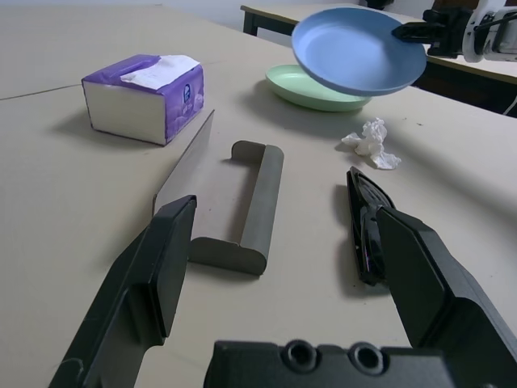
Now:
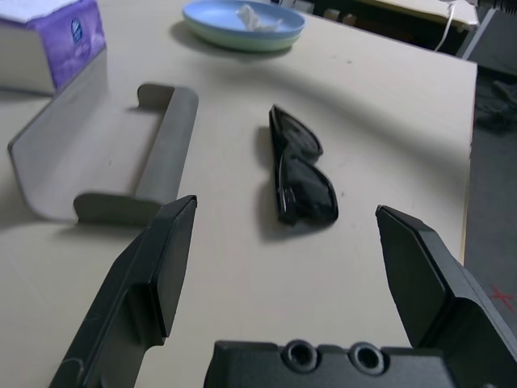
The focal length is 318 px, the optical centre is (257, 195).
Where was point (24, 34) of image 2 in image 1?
[153, 98]
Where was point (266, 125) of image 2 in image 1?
[344, 185]
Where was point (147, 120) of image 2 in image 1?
[239, 172]
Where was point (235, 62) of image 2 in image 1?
[312, 121]
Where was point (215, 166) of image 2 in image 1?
[298, 220]
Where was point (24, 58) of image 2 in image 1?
[148, 115]
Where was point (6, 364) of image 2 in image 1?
[138, 378]
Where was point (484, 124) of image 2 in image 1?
out of view
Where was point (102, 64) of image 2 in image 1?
[210, 123]
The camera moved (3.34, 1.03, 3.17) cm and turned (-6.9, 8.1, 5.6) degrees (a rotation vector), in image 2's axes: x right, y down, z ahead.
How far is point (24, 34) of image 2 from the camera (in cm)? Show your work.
Same point in image 1: (153, 98)
Lens distortion: small
Corrected for the turn = (153, 98) rotated by (6.9, -8.1, -5.6) degrees = (82, 61)
Shift in x = 82 − 24 = 58 px
Pixels from centre = 82 − 257 = -175 px
Depth = (focal length × move right − pixels from centre × move ahead) ÷ shift = (318 × 3.34 − (-175) × 3.17) ÷ 58 = (1062.12 − (-554.75)) ÷ 58 = 1616.87 ÷ 58 = 27.9 cm
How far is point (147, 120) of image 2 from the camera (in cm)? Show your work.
Same point in image 1: (239, 172)
Lens distortion: small
Corrected for the turn = (239, 172) rotated by (6.9, -8.1, -5.6) degrees = (188, 136)
Shift in x = 188 − 147 = 41 px
Pixels from centre = 188 − 257 = -69 px
Depth = (focal length × move right − pixels from centre × move ahead) ÷ shift = (318 × 3.34 − (-69) × 3.17) ÷ 41 = (1062.12 − (-218.73)) ÷ 41 = 1280.85 ÷ 41 = 31.2 cm
